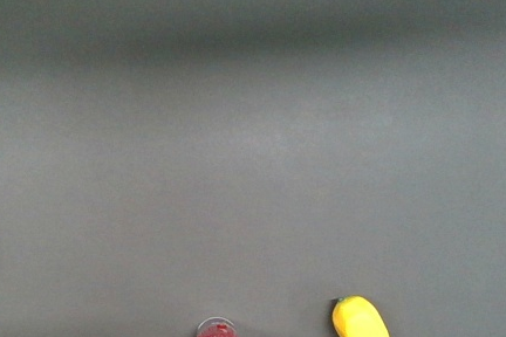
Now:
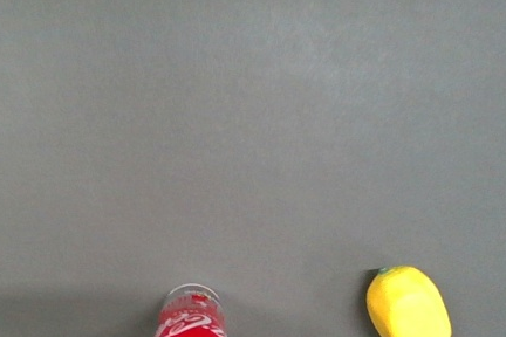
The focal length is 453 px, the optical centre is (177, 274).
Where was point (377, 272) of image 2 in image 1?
[337, 300]
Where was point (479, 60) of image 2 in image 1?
[389, 161]
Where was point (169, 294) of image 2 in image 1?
[200, 325]
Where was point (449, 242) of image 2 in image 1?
[384, 277]
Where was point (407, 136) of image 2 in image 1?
[348, 211]
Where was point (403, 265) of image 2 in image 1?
[353, 295]
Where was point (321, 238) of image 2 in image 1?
[298, 280]
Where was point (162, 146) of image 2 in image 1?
[189, 229]
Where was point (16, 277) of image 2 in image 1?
[97, 321]
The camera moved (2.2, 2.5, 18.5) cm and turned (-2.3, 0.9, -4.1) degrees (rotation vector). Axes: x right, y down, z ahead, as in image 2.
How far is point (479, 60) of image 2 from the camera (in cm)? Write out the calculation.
In image 1: (389, 161)
Lens distortion: small
With the camera's turn undone = (389, 161) rotated by (2.3, -0.9, 4.1) degrees = (391, 158)
Disparity in y = 158 - 60 = 98 px
Pixels from centre = 158 - 274 = -116 px
Depth = (focal length · move down - pixels from centre · move ahead) / disparity = (453 · 2.5 - (-116) · 18.5) / 98 = (1132.5 - (-2146)) / 98 = 3278.5 / 98 = 33.5 cm
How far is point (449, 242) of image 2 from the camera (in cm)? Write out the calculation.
In image 1: (384, 277)
Lens distortion: small
With the camera's turn undone = (384, 277) rotated by (2.3, -0.9, 4.1) degrees = (375, 273)
Disparity in x = 375 - 449 = -74 px
Pixels from centre = 375 - 177 = 198 px
Depth = (focal length · move right - pixels from centre · move ahead) / disparity = (453 · 2.2 - 198 · 18.5) / (-74) = (996.6 - 3663) / (-74) = -2666.4 / (-74) = 36.0 cm
